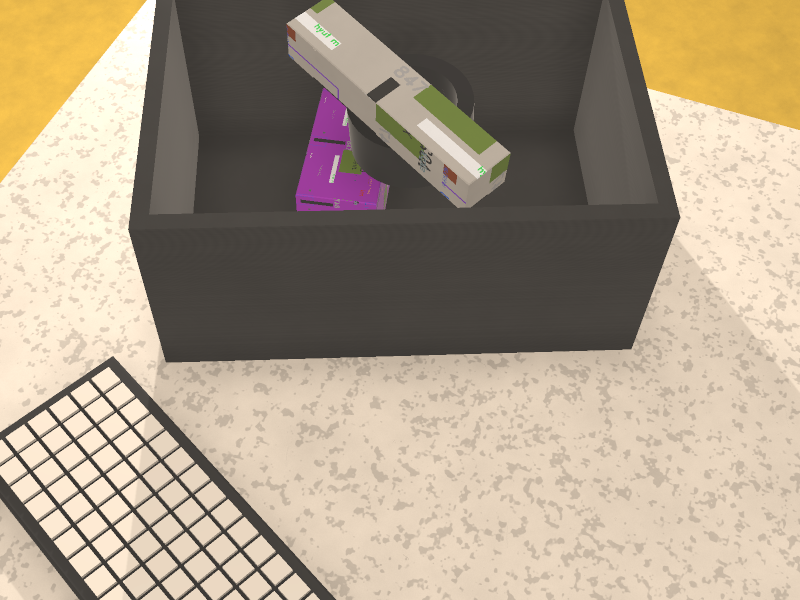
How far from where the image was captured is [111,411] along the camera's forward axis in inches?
32.46

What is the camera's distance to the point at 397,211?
74.8 centimetres

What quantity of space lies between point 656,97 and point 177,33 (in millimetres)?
468

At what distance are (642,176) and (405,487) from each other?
29.1 cm

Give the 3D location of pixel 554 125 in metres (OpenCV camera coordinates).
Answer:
(0.146, -0.165, 1.023)

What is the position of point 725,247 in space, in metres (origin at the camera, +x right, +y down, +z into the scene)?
(0.288, -0.046, 0.955)

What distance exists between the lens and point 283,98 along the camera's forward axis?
3.205ft

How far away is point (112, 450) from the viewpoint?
0.805m

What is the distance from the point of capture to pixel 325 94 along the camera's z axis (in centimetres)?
94.5

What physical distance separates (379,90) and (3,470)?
397 mm

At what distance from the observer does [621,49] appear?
84.9 centimetres

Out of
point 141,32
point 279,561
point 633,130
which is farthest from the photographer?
point 141,32

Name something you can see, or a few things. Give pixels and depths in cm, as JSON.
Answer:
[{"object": "box", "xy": [397, 104], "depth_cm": 81.2}]

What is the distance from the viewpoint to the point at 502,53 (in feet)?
3.104

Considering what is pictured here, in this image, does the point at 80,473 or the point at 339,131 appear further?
the point at 339,131

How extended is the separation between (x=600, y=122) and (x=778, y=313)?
0.726 ft

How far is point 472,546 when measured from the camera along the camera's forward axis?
78.7 centimetres

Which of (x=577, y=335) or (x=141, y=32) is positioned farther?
(x=141, y=32)
